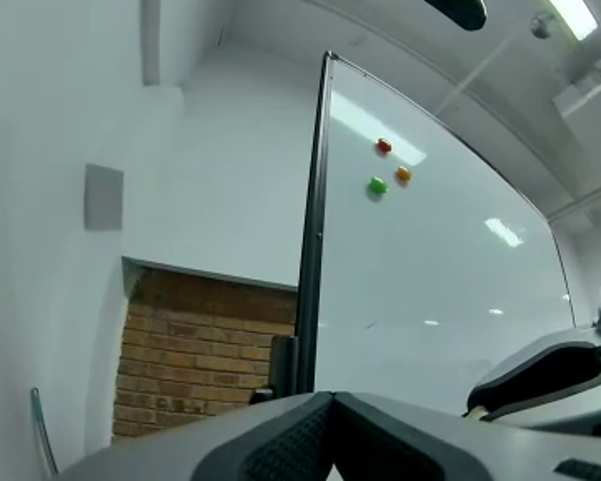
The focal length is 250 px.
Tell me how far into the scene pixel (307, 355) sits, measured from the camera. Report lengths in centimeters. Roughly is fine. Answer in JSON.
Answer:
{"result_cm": 22}
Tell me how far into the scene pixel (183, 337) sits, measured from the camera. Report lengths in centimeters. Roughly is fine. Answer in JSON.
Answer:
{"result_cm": 91}
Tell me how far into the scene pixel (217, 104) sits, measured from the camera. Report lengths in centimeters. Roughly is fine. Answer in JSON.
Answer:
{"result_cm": 128}
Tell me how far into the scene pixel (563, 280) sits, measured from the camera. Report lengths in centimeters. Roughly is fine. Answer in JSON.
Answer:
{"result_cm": 70}
